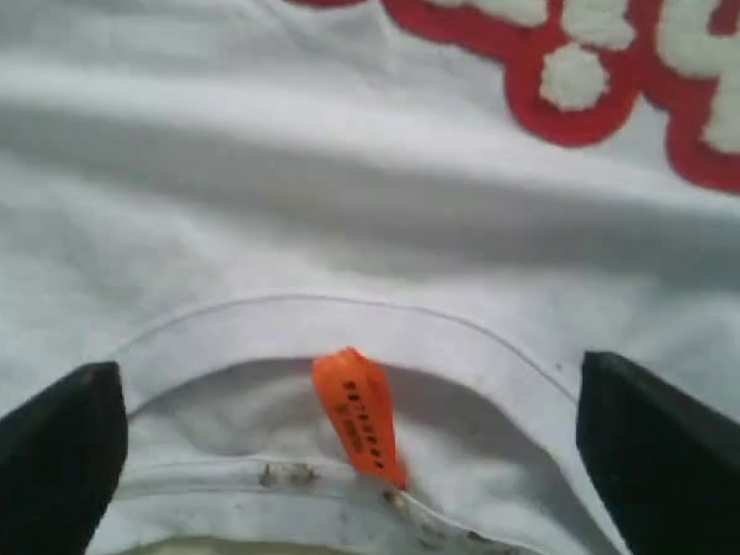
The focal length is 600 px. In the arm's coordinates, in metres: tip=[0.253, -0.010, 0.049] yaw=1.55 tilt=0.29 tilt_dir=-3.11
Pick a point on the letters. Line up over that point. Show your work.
Letters: pixel (568, 35)
Where the gripper would land: (352, 328)
Gap right in the image ≈ 0.064 m
Gap up in the image ≈ 0.088 m
Image right, in the arm's axes = (cos(yaw), sin(yaw)) = (cos(1.55), sin(1.55)) = (0.021, 1.000)
Image up, in the arm's axes = (-sin(yaw), cos(yaw)) = (-1.000, 0.021)
Move = gap right × image right + gap up × image up = 0.064 × (0.021, 1.000) + 0.088 × (-1.000, 0.021) = (-0.087, 0.066) m
Target = tip + move = (0.253, -0.010) + (-0.087, 0.066) = (0.166, 0.056) m
Distance to move = √((-0.087)² + 0.066²) = 0.109 m
Lined up already (within 0.02 m)? 0.109 ≥ 0.02, so no
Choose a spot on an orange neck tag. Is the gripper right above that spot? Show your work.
Orange neck tag: pixel (358, 416)
Where the gripper would land: (352, 328)
Gap right in the image ≈ 0.003 m
Gap up in the image ≈ -0.026 m
Image right, in the arm's axes = (cos(yaw), sin(yaw)) = (cos(1.55), sin(1.55)) = (0.021, 1.000)
Image up, in the arm's axes = (-sin(yaw), cos(yaw)) = (-1.000, 0.021)
Move = gap right × image right + gap up × image up = 0.003 × (0.021, 1.000) + (-0.026) × (-1.000, 0.021) = (0.026, 0.002) m
Target = tip + move = (0.253, -0.010) + (0.026, 0.002) = (0.279, -0.008) m
Distance to move = √(0.026² + 0.002²) = 0.026 m
Lined up (within 0.02 m)? 0.026 ≥ 0.02, so no
